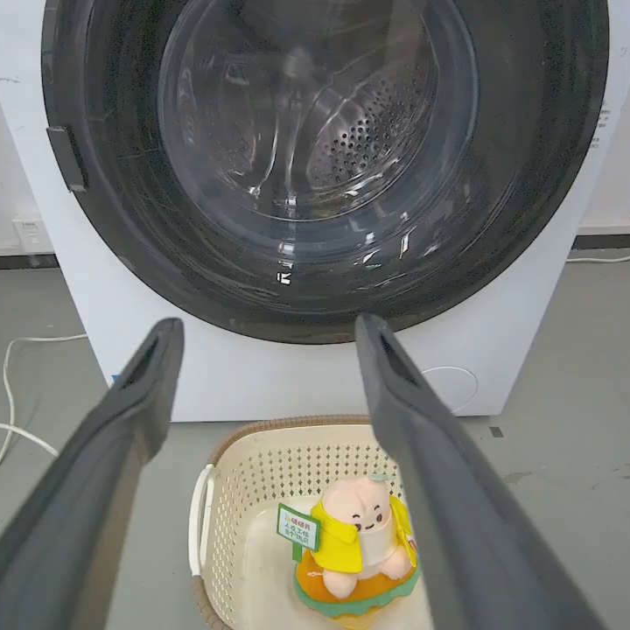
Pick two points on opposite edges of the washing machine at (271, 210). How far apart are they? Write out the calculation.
Actual span ≈ 58.7 cm
Edges: (40, 210), (584, 210)
Span in the image = 584 - 40 = 544 px
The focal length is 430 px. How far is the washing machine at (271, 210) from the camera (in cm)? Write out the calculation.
Depth = focal length * actual span / span in the image = 430 * 58.7 / 544 = 46.4 cm
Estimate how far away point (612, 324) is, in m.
0.85
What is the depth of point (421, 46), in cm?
38.8
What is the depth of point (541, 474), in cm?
61.1
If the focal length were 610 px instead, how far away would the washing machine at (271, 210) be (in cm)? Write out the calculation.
Depth = focal length * actual span / span in the image = 610 * 58.7 / 544 = 65.8 cm
